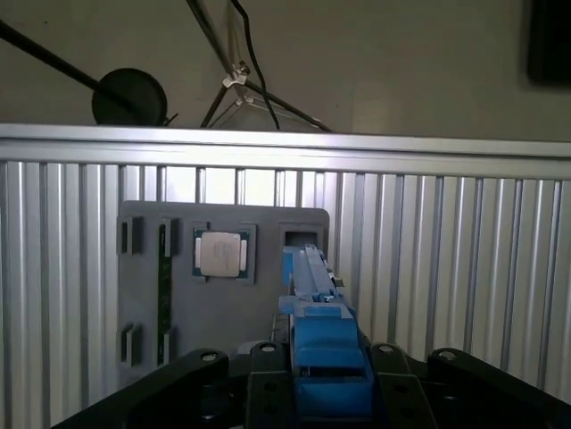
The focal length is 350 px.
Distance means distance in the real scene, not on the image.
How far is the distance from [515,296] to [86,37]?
4.550 feet

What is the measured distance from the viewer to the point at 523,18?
1.140 meters

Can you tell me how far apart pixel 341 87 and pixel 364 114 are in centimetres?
11.8

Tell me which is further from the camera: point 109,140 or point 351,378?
point 109,140

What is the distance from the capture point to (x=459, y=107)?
1.155 m

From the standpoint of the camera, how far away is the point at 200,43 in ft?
3.768

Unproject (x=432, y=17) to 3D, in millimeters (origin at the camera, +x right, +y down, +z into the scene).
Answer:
(477, -653, 1136)

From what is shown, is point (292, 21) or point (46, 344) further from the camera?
point (292, 21)

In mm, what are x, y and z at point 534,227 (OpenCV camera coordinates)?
(252, 11, 351)

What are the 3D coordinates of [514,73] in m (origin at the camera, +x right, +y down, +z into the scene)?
(0.756, -0.474, 1.150)

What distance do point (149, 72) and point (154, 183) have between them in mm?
984

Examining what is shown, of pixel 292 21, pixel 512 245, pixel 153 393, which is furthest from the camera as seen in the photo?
pixel 292 21

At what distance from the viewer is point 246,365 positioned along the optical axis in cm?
10.3

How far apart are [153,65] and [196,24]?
19.6 cm

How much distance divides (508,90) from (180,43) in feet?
3.622

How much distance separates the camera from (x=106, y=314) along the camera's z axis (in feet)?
1.172

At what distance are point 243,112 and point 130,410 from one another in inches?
42.85

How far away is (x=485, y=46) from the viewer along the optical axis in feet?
3.751

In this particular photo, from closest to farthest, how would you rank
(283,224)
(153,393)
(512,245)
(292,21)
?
(153,393)
(283,224)
(512,245)
(292,21)

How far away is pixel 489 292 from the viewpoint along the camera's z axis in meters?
0.355

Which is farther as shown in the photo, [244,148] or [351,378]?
[244,148]

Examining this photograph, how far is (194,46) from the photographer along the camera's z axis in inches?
45.27

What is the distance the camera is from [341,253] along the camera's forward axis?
1.157 ft
